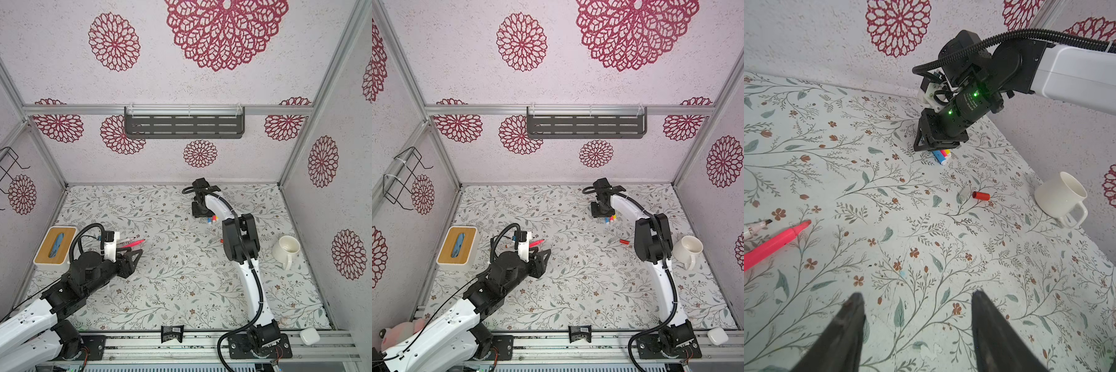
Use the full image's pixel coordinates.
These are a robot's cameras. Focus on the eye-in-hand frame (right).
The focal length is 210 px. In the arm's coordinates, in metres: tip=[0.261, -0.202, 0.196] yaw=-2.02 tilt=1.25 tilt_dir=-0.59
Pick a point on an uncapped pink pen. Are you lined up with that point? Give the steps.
Uncapped pink pen: pixel (749, 257)
Going straight down, the gripper lands at: (844, 357)
Gap right in the image ≈ -0.122 m
Gap up in the image ≈ 0.076 m
Image right, in the arm's axes = (cos(yaw), sin(yaw)) = (cos(-2.02), sin(-2.02)) = (-0.434, -0.901)
Image up, in the arm's axes = (-sin(yaw), cos(yaw)) = (0.901, -0.434)
Move = gap right × image right + gap up × image up = -0.122 × (-0.434, -0.901) + 0.076 × (0.901, -0.434) = (0.121, 0.077) m
Target = tip + move = (0.261, -0.202) + (0.121, 0.077) = (0.382, -0.125) m
Distance to move = √(0.121² + 0.077²) = 0.143 m
Lined up (within 0.02 m)? 0.143 ≥ 0.02, so no
